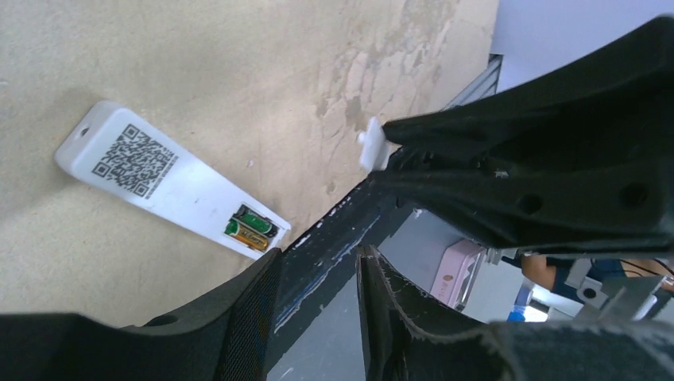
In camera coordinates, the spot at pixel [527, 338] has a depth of 3.2 centimeters.
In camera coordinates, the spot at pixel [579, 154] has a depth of 14.4 centimeters.
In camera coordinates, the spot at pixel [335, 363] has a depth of 46.0 centimeters.
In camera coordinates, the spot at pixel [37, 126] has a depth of 13.7 centimeters.
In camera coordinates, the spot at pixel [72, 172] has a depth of 13.4 centimeters.
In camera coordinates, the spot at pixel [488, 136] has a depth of 16.6 centimeters.
